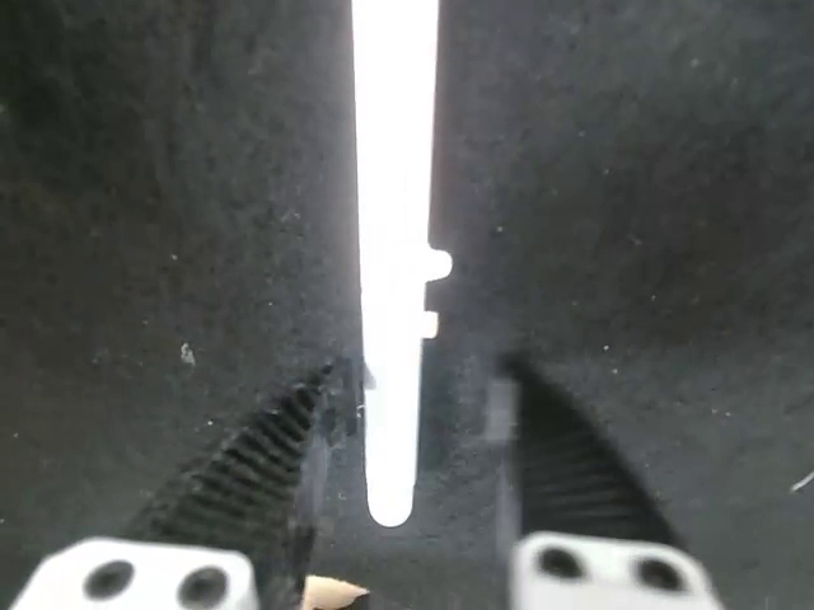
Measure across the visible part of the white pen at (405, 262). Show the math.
Physical size ≈ 1.9 cm
Opposite edges: (360, 264), (449, 261)
Size in pixels = √((449 − 360)² + (264 − 261)²) = 89 px
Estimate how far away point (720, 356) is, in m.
0.13
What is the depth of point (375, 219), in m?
0.11
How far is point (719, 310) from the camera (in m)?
0.12
